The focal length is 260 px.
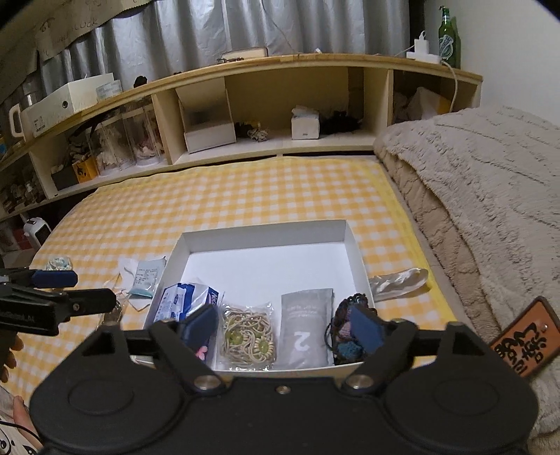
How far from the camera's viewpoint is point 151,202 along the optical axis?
2.127 feet

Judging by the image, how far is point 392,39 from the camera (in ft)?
2.392

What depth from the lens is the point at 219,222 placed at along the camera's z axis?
0.565 metres

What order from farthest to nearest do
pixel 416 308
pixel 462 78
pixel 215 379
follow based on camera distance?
pixel 462 78 → pixel 416 308 → pixel 215 379

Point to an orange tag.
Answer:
[522, 340]

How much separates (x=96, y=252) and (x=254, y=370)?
501 millimetres

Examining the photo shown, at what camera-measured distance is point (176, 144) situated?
0.777m

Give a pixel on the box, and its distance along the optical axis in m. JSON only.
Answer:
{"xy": [263, 235], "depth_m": 0.479}

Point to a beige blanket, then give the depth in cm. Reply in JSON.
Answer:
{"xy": [473, 182], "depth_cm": 35.0}

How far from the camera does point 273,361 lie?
302 millimetres

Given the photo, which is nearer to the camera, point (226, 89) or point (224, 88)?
point (224, 88)

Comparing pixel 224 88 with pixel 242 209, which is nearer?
pixel 242 209

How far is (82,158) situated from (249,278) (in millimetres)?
925

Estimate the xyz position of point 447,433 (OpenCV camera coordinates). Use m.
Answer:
(0.032, 0.037, 0.033)

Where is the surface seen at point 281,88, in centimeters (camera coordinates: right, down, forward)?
(-1.5, -56.4, 83.1)

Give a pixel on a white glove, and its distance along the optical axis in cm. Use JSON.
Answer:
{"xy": [399, 280], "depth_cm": 39.1}

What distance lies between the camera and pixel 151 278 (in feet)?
1.469

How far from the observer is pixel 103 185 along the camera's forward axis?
0.786 meters

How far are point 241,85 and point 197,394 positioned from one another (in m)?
0.981

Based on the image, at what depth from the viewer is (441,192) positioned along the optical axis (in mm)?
409

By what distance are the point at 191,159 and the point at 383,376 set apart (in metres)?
0.849
